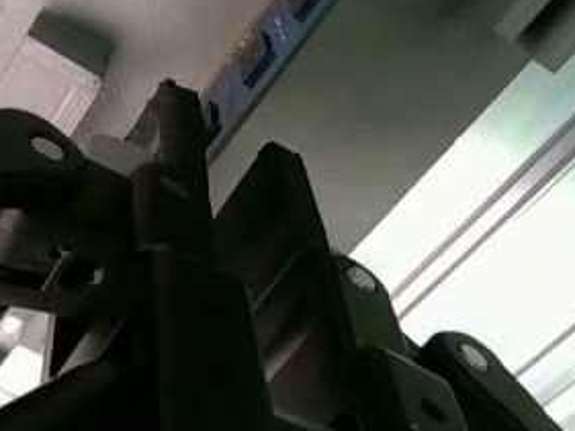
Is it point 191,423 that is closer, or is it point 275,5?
point 191,423

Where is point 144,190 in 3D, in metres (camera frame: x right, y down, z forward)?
(-0.020, -0.003, 0.113)

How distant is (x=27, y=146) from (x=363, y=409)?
2.16 inches

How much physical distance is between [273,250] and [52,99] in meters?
0.057

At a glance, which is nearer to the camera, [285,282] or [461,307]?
[285,282]

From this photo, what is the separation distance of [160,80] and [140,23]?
1.3cm

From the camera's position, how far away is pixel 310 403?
10.8cm

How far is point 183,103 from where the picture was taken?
14.4 centimetres

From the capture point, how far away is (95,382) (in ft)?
0.265

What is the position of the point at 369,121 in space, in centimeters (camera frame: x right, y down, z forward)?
(1.7, -2.0, 17.7)

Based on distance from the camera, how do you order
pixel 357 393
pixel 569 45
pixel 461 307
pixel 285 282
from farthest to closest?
1. pixel 461 307
2. pixel 569 45
3. pixel 285 282
4. pixel 357 393

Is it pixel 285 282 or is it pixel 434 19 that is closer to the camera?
pixel 285 282

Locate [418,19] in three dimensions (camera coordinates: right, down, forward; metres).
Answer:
(0.025, -0.039, 0.166)

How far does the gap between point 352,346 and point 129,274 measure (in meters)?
0.031

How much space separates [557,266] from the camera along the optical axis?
0.210 metres

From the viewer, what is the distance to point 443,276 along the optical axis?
208mm

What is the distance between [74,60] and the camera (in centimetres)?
15.2

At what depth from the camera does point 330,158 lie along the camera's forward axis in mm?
181

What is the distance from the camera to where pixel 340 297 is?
0.384 feet

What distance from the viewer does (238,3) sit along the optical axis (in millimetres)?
160

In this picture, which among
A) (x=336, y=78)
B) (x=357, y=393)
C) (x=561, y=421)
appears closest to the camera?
(x=357, y=393)

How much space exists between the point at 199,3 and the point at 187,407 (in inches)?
4.04
